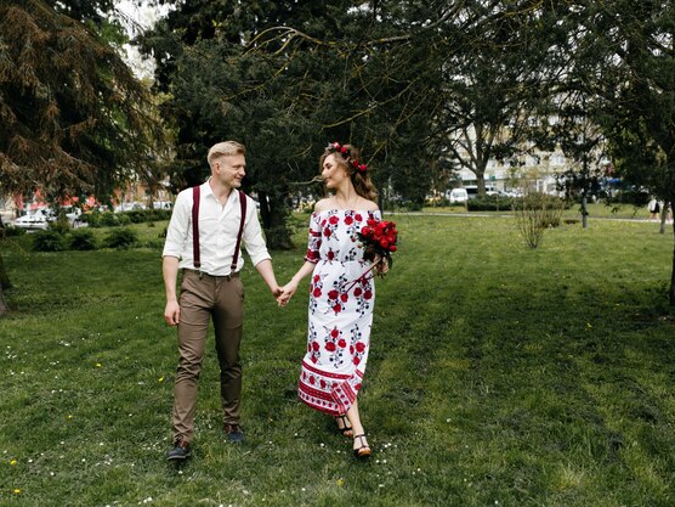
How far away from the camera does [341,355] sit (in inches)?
162

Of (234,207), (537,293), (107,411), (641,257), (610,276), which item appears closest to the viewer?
(234,207)

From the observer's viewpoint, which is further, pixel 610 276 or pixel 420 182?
pixel 610 276

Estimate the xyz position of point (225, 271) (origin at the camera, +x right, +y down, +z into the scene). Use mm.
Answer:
(-747, 121, 3893)

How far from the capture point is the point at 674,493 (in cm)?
341

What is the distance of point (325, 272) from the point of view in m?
4.10

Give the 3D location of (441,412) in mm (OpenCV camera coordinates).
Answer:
(817, 1253, 4655)

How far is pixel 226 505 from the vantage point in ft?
10.7

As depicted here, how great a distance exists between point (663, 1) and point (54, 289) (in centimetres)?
1182

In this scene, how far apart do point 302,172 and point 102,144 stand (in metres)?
5.63

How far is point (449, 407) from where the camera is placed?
478 centimetres

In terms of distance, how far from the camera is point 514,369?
19.3 ft

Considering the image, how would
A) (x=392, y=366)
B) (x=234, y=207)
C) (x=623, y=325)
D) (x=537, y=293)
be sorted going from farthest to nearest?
1. (x=537, y=293)
2. (x=623, y=325)
3. (x=392, y=366)
4. (x=234, y=207)

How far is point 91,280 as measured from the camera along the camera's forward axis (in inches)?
542

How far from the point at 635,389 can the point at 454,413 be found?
179 cm

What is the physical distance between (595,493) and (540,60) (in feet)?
11.0

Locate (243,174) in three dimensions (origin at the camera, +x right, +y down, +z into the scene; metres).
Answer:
(-0.63, -0.53, 3.93)

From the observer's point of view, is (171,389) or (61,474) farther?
(171,389)

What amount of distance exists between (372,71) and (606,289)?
6.84 m

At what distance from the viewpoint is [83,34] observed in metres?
9.16

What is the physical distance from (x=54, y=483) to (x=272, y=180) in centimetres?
371

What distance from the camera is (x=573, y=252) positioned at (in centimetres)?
1650

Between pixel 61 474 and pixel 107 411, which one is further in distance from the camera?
pixel 107 411
